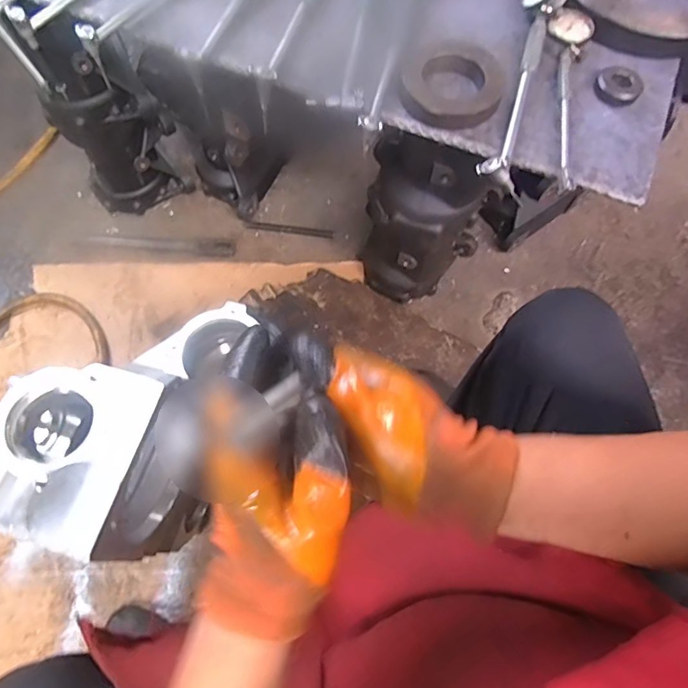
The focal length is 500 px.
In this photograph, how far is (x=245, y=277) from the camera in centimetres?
100.8

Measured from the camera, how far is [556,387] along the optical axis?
43.5cm

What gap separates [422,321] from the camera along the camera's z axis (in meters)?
0.991

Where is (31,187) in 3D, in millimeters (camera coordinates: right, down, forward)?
(-639, -320, 995)

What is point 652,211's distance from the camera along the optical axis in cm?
113.7

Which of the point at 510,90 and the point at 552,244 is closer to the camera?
the point at 510,90

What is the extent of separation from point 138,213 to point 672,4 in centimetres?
97.8

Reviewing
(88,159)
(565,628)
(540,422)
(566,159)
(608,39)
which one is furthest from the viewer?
(88,159)

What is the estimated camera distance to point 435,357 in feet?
3.184

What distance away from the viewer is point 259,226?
3.505ft

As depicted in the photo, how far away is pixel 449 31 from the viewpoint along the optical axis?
68.1 centimetres

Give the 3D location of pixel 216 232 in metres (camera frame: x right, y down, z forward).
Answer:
(-0.274, -0.238, 1.058)

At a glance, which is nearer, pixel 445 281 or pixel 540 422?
pixel 540 422

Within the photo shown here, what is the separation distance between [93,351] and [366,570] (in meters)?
0.693

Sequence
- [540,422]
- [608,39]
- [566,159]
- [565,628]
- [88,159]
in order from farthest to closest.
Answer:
[88,159], [608,39], [566,159], [540,422], [565,628]

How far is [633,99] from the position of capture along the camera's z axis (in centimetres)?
59.6

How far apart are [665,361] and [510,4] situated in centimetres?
71.0

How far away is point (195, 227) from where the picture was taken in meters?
1.054

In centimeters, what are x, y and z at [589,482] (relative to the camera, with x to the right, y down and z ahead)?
(14.5, 8.2, 30.2)

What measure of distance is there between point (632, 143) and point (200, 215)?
797 mm

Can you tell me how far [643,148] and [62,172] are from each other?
1.027 m

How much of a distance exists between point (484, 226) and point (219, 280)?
0.577 metres

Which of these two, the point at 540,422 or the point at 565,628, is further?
the point at 540,422
